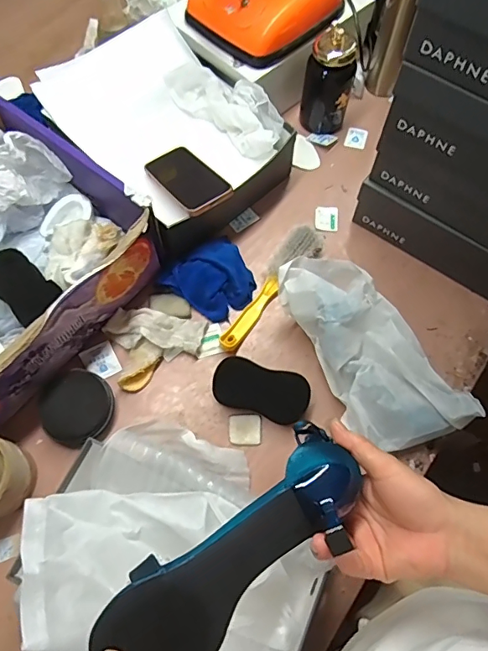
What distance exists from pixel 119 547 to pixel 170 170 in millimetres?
511

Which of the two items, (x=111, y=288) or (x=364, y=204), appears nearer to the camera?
(x=111, y=288)

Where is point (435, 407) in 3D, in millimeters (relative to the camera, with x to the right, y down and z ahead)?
(232, 99, 576)

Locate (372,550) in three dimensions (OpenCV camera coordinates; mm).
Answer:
(99, 174, 367)

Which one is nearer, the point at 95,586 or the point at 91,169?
the point at 95,586

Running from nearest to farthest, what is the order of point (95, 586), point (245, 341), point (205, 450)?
1. point (95, 586)
2. point (205, 450)
3. point (245, 341)

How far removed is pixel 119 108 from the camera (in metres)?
0.727

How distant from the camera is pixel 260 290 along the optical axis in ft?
2.309

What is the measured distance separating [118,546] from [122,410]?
201mm

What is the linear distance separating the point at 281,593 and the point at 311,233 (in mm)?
476

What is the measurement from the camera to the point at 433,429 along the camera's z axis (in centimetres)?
57.7

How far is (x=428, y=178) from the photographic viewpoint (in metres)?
0.603

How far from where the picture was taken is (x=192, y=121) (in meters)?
0.739

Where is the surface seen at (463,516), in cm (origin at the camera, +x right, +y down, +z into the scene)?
(16.0, 13.9, 34.6)

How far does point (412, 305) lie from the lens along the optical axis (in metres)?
0.703

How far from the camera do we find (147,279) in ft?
2.267

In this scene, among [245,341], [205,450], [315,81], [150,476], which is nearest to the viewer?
[150,476]

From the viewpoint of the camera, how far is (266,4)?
0.691 metres

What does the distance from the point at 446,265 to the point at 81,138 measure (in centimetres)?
58.0

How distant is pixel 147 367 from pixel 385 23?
669mm

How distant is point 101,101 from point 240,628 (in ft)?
2.397

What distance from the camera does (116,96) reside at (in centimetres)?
72.8

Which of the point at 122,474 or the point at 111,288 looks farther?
the point at 111,288
